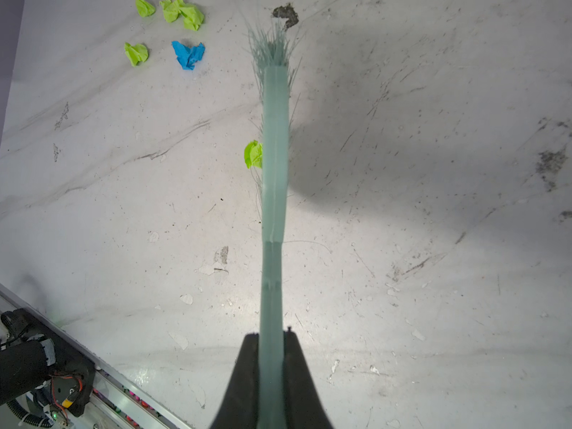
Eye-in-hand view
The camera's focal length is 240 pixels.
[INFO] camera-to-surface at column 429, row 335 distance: 8 inches
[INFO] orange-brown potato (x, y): no orange-brown potato in view
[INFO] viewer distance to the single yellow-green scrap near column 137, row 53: 11 inches
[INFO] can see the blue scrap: yes
